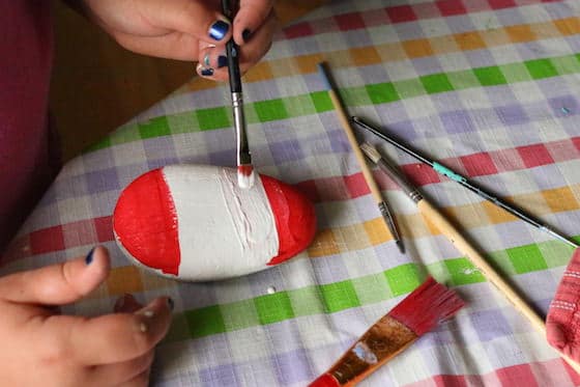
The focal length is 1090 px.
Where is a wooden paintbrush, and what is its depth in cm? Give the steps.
Pixel: (361, 157)
Endpoints: (318, 63), (403, 252)
Size in the image = √((403 − 318)² + (252 − 63)²) = 207 px
Actual size ≈ 10.9 cm
Distance = focal length × actual size ÷ size in the image = 1090 × 10.9 ÷ 207 = 57.4 cm
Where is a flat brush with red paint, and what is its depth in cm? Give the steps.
Pixel: (393, 333)
Endpoints: (310, 385), (453, 292)
Size in the image = √((453 − 310)² + (385 − 292)²) = 171 px
Actual size ≈ 8.2 cm
Distance = focal length × actual size ÷ size in the image = 1090 × 8.2 ÷ 171 = 52.3 cm
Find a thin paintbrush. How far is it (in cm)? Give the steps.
Pixel: (466, 184)
Endpoints: (352, 117), (578, 246)
Size in the image = √((578 − 352)² + (246 − 117)²) = 260 px
Actual size ≈ 14.0 cm
Distance = focal length × actual size ÷ size in the image = 1090 × 14.0 ÷ 260 = 58.7 cm
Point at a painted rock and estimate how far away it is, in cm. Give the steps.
Pixel: (210, 223)
Endpoints: (113, 219), (314, 225)
Size in the image = √((314 − 113)² + (225 − 219)²) = 201 px
Actual size ≈ 9.6 cm
Distance = focal length × actual size ÷ size in the image = 1090 × 9.6 ÷ 201 = 52.1 cm
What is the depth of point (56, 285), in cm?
47.0
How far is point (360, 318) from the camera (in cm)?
53.5
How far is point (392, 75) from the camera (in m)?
0.64
